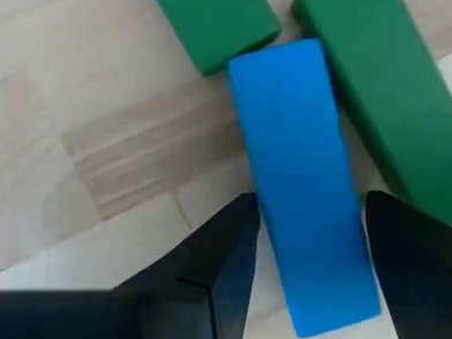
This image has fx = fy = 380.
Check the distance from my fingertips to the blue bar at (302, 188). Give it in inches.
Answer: approx 0.7in
